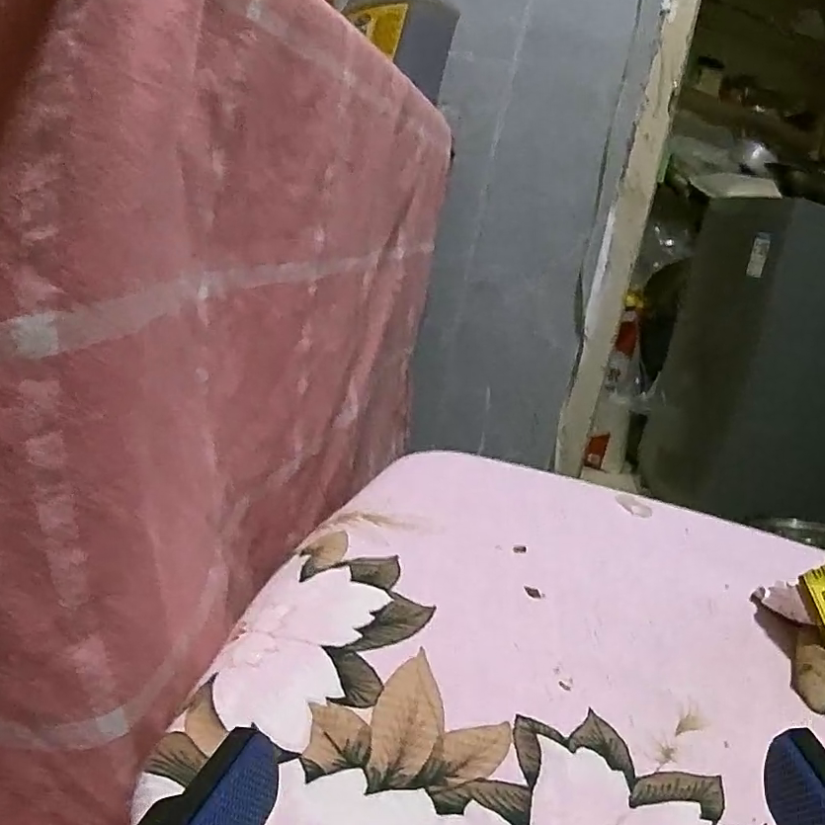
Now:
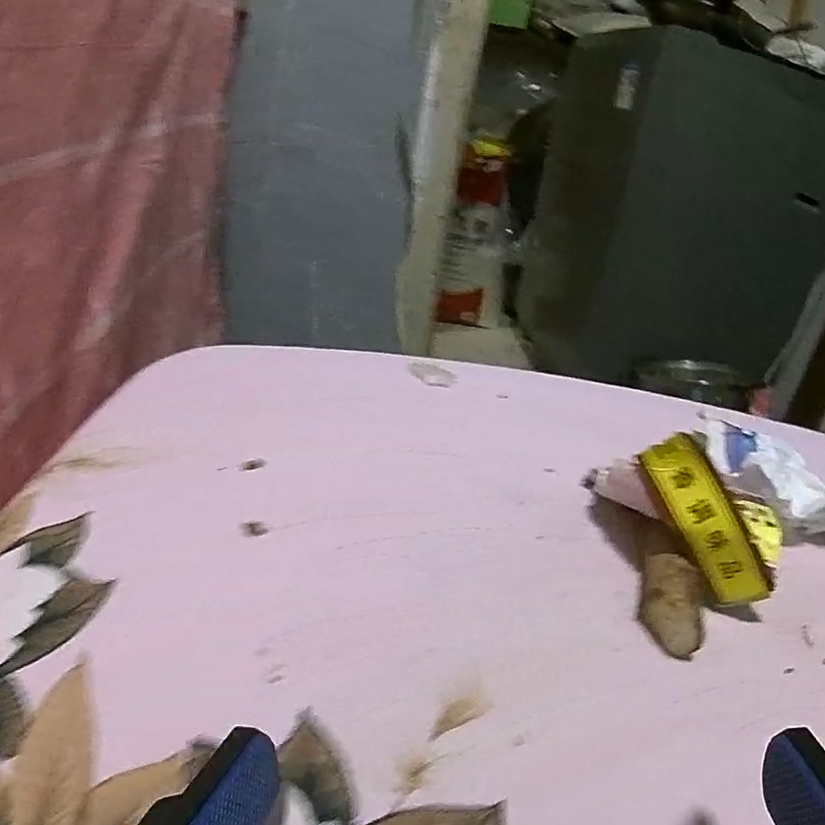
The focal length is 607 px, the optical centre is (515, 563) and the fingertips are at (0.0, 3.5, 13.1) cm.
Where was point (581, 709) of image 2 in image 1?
[762, 732]
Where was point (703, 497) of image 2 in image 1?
out of view
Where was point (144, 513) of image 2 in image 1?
[443, 565]
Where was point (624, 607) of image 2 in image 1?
[783, 678]
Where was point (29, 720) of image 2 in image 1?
[379, 685]
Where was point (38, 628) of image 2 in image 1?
[376, 626]
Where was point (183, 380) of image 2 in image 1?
[444, 475]
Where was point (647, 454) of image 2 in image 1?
[807, 575]
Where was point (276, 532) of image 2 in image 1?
[547, 597]
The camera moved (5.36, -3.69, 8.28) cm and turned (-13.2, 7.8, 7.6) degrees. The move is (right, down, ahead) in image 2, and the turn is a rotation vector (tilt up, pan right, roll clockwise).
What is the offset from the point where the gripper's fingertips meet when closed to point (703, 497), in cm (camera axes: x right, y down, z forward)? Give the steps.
Match in image 1: out of view, so can't triangulate
Depth ≈ 18.2 cm
Right of the camera ≈ 5.9 cm
Down from the camera ≈ -2.1 cm
Offset = (right, down, depth) - fingertips = (5.9, -2.1, 18.2) - (0.0, 3.5, 13.1) = (5.9, -5.6, 5.1) cm
Between the fingers? no
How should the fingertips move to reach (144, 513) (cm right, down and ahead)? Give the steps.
Match in image 1: (443, 565)
Lens distortion: too large to triangulate
Depth ≈ 17.8 cm
Right of the camera ≈ -12.6 cm
Down from the camera ≈ -1.7 cm
Offset = (right, down, depth) - fingertips = (-12.6, -1.7, 17.8) - (0.0, 3.5, 13.1) = (-12.6, -5.2, 4.7) cm
Between the fingers? no
